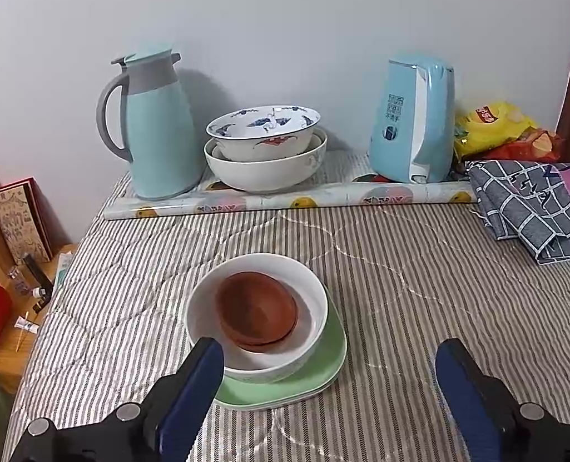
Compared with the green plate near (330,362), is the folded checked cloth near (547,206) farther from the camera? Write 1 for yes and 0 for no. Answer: 1
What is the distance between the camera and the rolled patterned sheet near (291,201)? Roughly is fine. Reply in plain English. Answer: In this image, the depth of the rolled patterned sheet near (291,201) is roughly 0.49 m.
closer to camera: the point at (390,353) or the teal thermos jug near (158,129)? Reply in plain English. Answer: The nearer to the camera, of the point at (390,353) and the teal thermos jug near (158,129), is the point at (390,353).
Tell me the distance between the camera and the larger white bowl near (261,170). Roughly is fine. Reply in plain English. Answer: The scene depth at the larger white bowl near (261,170) is 0.46 m.
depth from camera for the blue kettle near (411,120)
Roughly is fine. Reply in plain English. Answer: The camera sees the blue kettle near (411,120) at a depth of 0.47 m.
